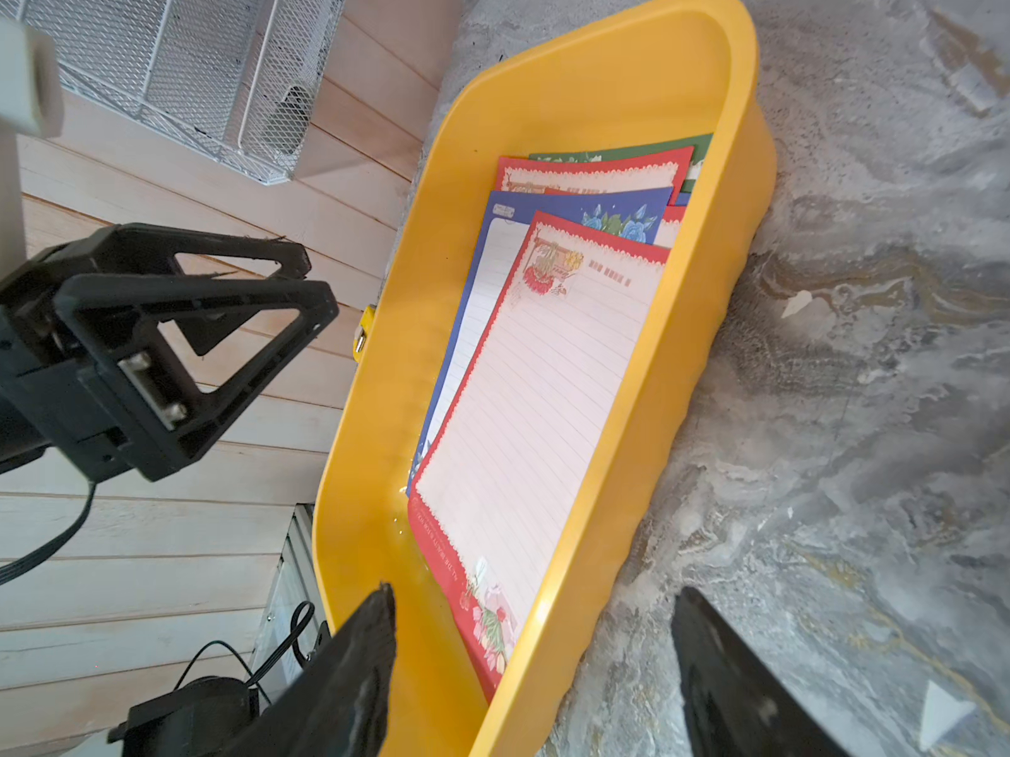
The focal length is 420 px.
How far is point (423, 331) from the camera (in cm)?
34.9
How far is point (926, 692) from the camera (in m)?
0.127
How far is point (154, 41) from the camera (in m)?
0.382
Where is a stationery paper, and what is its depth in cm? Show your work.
Pixel: (511, 453)
Edge pixels: (449, 605), (597, 231)
Size in pixels = sqrt((597 - 449)**2 + (605 - 231)**2) = 402 px
Actual size ~ 25.0 cm
Distance from the camera = focal length * actual size / size in pixels = 420 * 25.0 / 402 = 26.1 cm
